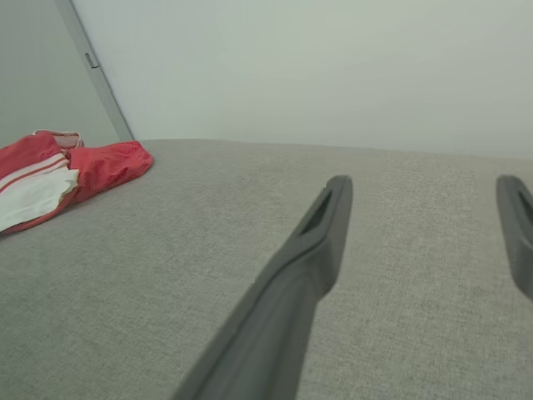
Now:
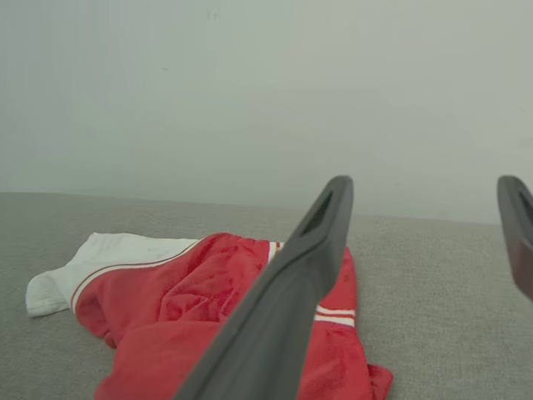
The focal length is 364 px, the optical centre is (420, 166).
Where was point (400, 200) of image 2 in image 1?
[519, 145]
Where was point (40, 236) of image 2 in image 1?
[197, 174]
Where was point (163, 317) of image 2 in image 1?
hidden
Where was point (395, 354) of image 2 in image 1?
out of view
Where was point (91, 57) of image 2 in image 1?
[219, 11]
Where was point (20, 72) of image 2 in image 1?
[160, 31]
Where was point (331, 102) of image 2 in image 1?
[447, 40]
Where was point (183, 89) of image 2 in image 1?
[301, 37]
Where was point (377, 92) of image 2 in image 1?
[498, 25]
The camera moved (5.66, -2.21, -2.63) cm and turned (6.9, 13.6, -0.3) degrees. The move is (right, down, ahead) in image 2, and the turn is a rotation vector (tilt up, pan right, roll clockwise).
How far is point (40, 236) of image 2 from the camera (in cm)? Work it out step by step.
Same point in image 1: (197, 174)
Lens distortion: too large to triangulate
Depth ≈ 39.3 cm
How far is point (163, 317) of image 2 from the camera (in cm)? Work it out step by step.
Same point in image 1: hidden, so can't triangulate
Depth ≈ 24.2 cm
